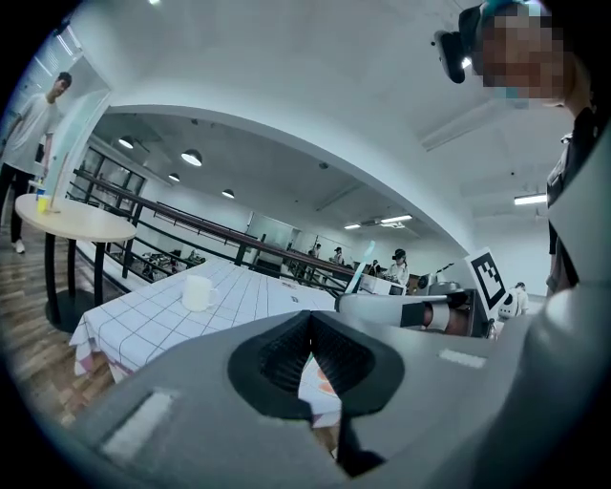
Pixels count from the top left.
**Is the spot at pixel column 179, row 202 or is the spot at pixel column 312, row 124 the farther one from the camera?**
the spot at pixel column 179, row 202

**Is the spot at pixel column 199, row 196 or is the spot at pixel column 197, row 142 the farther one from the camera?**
the spot at pixel column 199, row 196

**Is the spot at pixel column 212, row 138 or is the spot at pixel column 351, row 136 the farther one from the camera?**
the spot at pixel column 212, row 138

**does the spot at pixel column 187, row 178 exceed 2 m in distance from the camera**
yep

